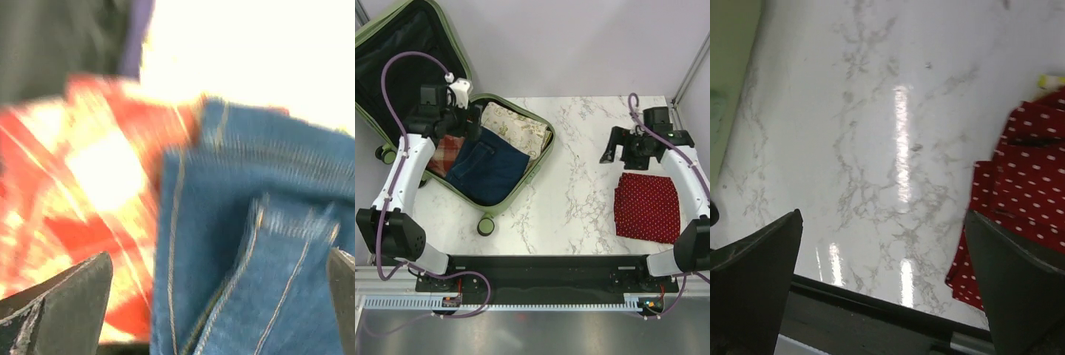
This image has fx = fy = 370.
Determine if the end effector, advanced 7.1 centimeters along its pointing direction, would still be short of the jeans seen at (293, 270).
No.
to reach the jeans seen at (293, 270) do the jaws go right?
Yes.
